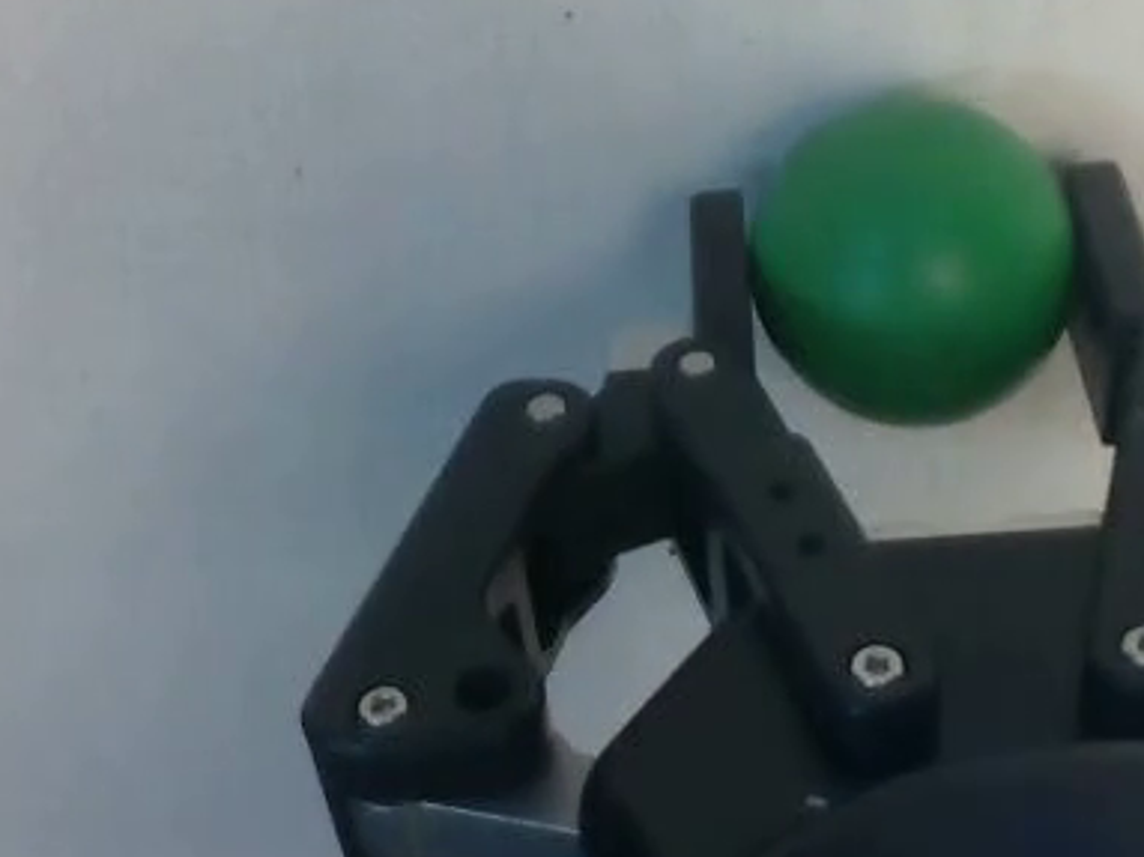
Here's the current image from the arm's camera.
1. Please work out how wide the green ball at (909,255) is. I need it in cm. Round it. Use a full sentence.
The width across the green ball at (909,255) works out to 5 centimeters.
